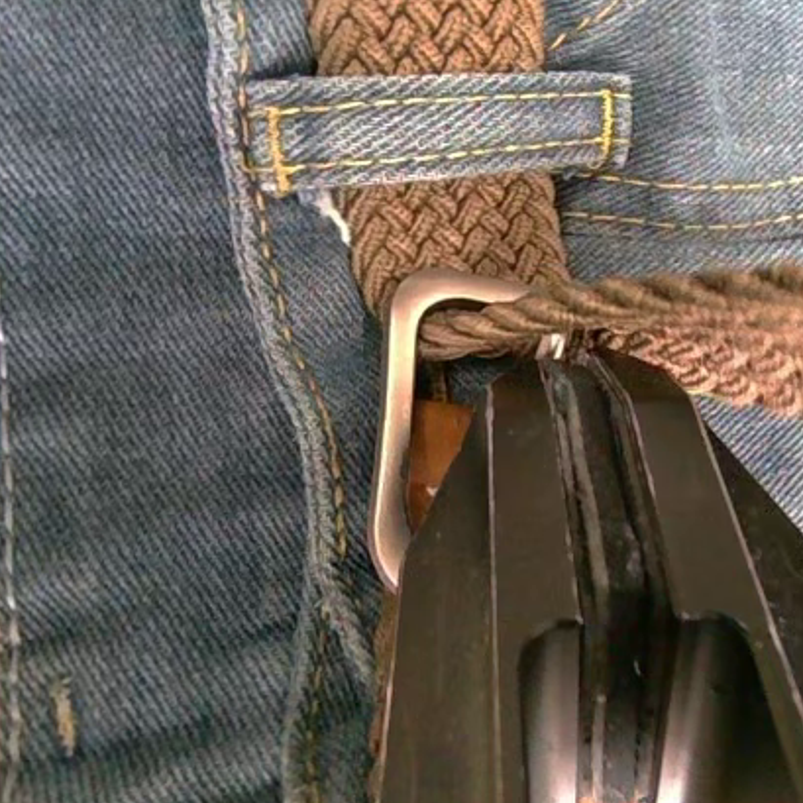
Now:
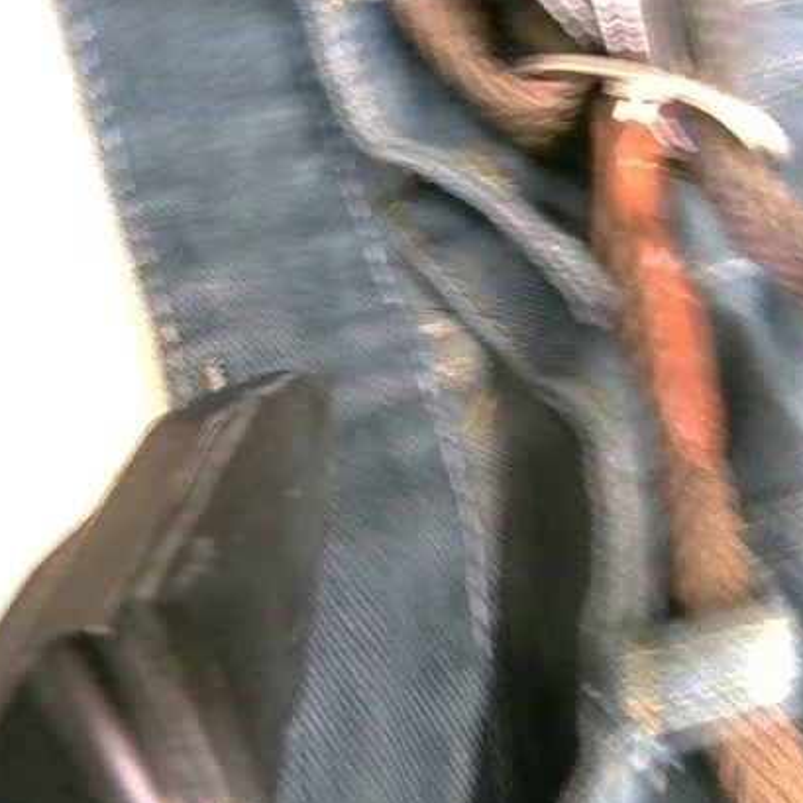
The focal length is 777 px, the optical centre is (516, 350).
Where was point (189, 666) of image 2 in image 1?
on the gripper
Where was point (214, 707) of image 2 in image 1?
on the gripper
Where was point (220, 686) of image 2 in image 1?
on the gripper
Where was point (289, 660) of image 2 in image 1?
on the gripper
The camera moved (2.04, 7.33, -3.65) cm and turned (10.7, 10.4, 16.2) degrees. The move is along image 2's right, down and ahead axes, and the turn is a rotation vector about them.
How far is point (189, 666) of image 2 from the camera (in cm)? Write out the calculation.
Match in image 1: it moves with the camera, so can't triangulate
Estimated depth ~ 6.0 cm
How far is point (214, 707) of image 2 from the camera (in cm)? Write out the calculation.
Match in image 1: it moves with the camera, so can't triangulate
Estimated depth ~ 6.3 cm
